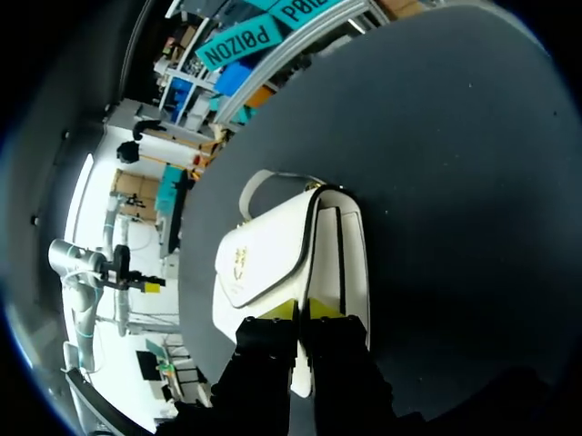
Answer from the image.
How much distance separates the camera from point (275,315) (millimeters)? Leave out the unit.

88

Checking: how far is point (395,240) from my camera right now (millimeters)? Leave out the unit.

141

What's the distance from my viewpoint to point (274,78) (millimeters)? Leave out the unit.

1221

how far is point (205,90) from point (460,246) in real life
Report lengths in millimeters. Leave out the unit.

3394

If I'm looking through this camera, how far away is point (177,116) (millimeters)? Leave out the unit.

2552

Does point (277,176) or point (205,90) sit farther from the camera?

point (205,90)

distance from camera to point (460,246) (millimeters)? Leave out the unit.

102

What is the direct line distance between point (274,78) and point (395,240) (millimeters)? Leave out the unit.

1649

